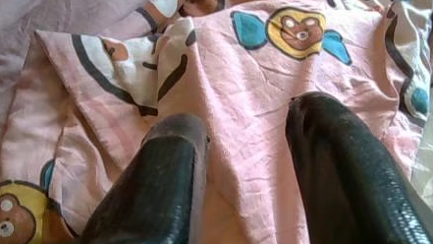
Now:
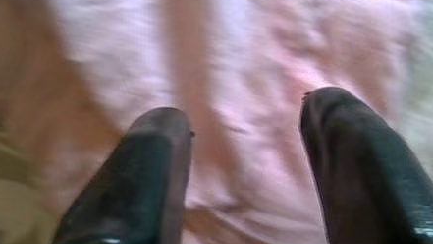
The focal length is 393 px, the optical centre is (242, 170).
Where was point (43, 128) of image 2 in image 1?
[216, 241]
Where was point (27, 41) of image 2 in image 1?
[220, 204]
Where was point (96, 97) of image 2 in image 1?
[248, 234]
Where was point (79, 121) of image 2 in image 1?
[237, 242]
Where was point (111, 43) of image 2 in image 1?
[257, 211]
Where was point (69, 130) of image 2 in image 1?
out of view
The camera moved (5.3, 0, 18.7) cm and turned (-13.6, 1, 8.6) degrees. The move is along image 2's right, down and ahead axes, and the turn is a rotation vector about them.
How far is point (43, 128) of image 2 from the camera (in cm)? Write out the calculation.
In image 1: (216, 241)
Lens distortion: small
Corrected for the turn = (216, 241) rotated by (13.6, -1, -8.6) degrees = (213, 151)
Disparity in x = 213 - 43 = 170 px
Pixels from centre = 213 - 242 = -29 px
Depth = (focal length × move right - pixels from centre × move ahead) / disparity = (393 × 5.3 - (-29) × 18.7) / 170 = (2082.9 - (-542.3)) / 170 = 2625.2 / 170 = 15.4 cm
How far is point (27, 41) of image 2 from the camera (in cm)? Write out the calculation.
In image 1: (220, 204)
Lens distortion: small
Corrected for the turn = (220, 204) rotated by (13.6, -1, -8.6) degrees = (211, 114)
Disparity in x = 211 - 27 = 184 px
Pixels from centre = 211 - 242 = -31 px
Depth = (focal length × move right - pixels from centre × move ahead) / disparity = (393 × 5.3 - (-31) × 18.7) / 184 = (2082.9 - (-579.7)) / 184 = 2662.6 / 184 = 14.5 cm
